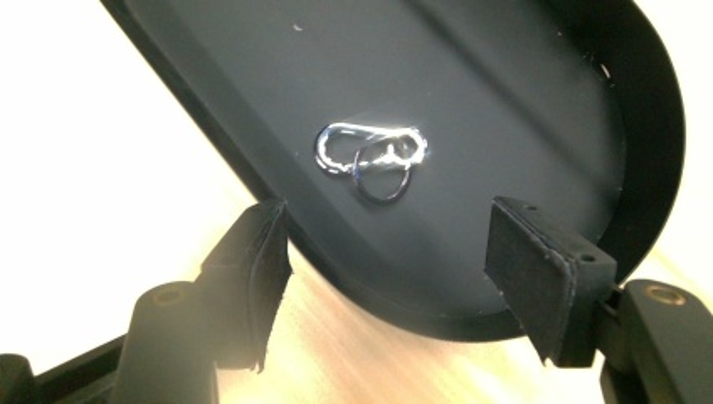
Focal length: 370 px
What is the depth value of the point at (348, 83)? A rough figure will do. roughly 17 centimetres
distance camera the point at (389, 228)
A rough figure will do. roughly 16 centimetres
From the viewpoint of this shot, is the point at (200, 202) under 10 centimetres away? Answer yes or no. no
